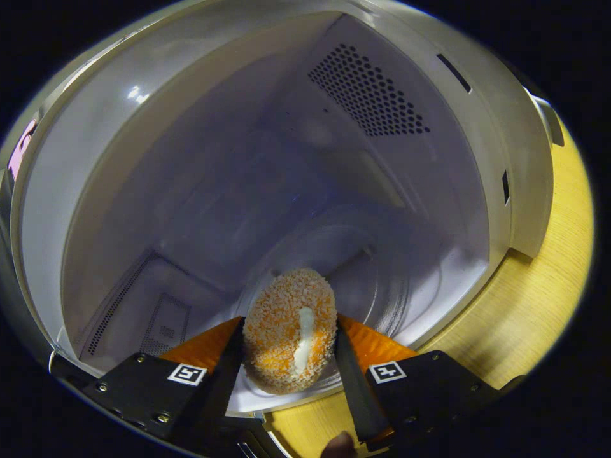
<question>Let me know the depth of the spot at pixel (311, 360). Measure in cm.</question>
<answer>~9.1cm</answer>
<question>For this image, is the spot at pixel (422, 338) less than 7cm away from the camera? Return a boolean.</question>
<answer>false</answer>
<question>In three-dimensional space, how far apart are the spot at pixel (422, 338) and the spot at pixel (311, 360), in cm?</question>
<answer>~8.2cm</answer>
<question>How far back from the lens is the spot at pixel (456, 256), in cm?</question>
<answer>~12.3cm</answer>
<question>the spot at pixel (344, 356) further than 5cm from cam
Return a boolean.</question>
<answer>true</answer>
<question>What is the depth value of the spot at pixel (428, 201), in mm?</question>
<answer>~123mm</answer>
